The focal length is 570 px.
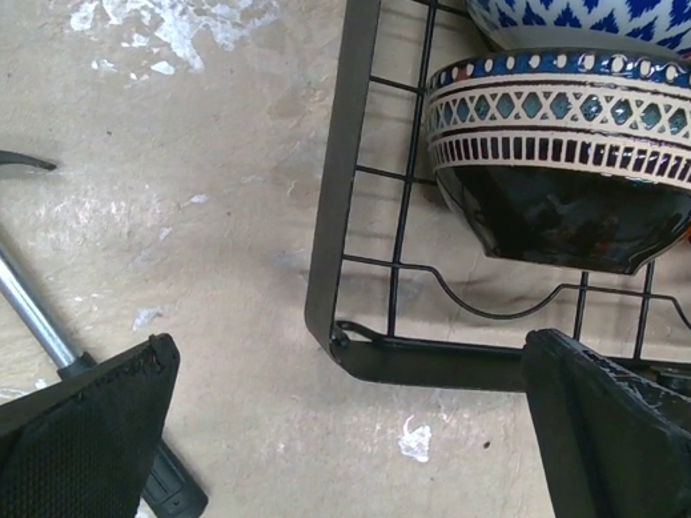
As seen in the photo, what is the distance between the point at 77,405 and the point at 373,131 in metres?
0.177

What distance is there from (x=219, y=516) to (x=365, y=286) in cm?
11.5

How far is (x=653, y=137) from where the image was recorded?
151mm

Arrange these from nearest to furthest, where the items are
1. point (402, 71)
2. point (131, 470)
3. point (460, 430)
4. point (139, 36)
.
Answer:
point (131, 470), point (139, 36), point (402, 71), point (460, 430)

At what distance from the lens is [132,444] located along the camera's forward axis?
0.407ft

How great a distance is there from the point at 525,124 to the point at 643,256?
63 mm

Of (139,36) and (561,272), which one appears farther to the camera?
(561,272)

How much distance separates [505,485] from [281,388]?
0.124m

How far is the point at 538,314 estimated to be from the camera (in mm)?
276

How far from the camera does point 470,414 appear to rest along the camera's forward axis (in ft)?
0.892

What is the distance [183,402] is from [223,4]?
162mm

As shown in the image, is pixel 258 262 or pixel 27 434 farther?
pixel 258 262

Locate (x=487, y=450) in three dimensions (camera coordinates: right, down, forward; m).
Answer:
(0.070, 0.093, 0.275)

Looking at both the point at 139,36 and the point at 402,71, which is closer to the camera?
the point at 139,36

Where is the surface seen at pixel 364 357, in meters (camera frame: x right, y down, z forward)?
(0.007, 0.033, 0.193)

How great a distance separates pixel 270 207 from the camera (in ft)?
0.792

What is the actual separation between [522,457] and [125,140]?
0.761 ft

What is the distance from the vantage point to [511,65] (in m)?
0.160

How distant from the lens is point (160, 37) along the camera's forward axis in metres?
0.226

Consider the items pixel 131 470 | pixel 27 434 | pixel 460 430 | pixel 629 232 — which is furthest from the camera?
pixel 460 430

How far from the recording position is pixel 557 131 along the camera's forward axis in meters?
0.155

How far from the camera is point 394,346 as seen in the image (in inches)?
8.27

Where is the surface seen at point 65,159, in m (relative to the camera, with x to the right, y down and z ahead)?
(-0.105, -0.038, 0.222)
